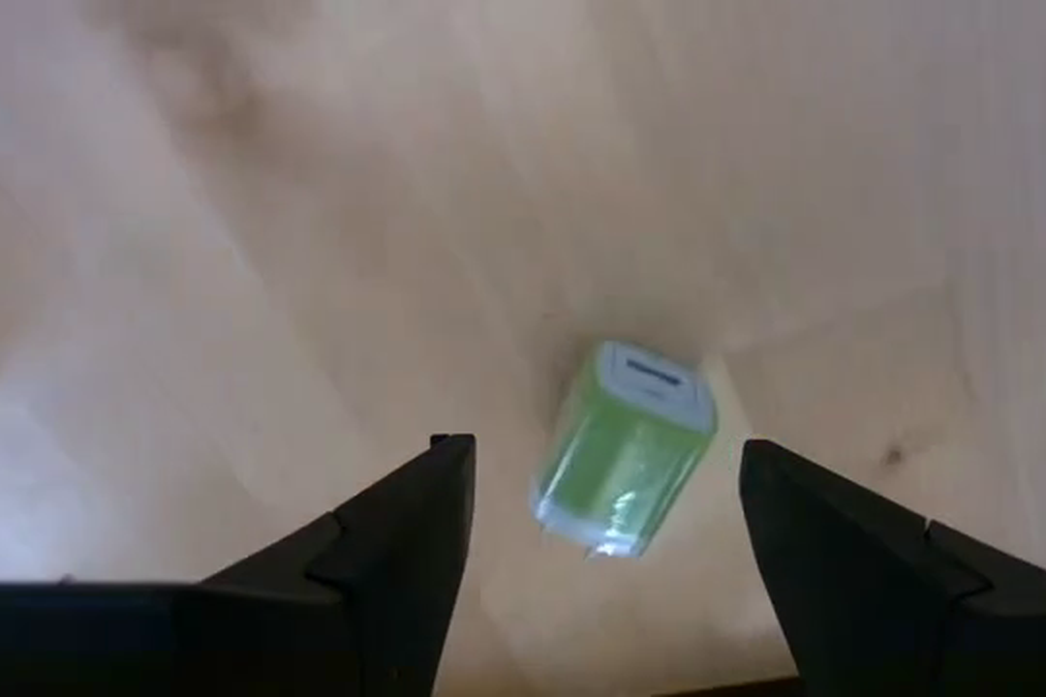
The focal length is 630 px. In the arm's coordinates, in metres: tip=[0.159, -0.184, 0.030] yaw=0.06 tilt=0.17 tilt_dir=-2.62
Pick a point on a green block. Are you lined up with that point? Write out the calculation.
Green block: at (624, 450)
Going straight down, the gripper lands at: (611, 424)
Offset right in the picture: about 0.003 m
Offset up in the picture: about -0.005 m
Picture right, in the arm's axes = (cos(yaw), sin(yaw)) = (cos(0.06), sin(0.06)) = (0.998, 0.060)
Picture up, in the arm's axes = (-sin(yaw), cos(yaw)) = (-0.060, 0.998)
Move = offset right * picture right + offset up * picture up = 0.003 * (0.998, 0.060) + (-0.005) * (-0.060, 0.998) = (0.003, -0.005) m
New position = tip + move = (0.159, -0.184) + (0.003, -0.005) = (0.162, -0.189) m
Length of the move = sqrt(0.003^2 + (-0.005)^2) = 0.006 m
Lined up (within 0.02 m)? 0.006 < 0.02, so yes
